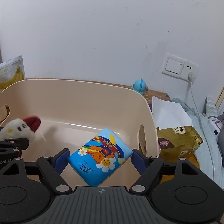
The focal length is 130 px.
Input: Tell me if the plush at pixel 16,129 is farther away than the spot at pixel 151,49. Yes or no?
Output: No.
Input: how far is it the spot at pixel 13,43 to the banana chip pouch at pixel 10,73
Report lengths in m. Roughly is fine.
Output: Approx. 0.27 m.
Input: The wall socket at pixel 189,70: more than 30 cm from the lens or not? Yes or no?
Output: Yes.
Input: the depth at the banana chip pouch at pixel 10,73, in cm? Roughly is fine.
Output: Approx. 31 cm.
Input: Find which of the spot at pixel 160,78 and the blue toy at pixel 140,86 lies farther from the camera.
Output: The spot at pixel 160,78.
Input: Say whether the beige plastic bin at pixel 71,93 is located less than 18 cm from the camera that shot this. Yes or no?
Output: No.
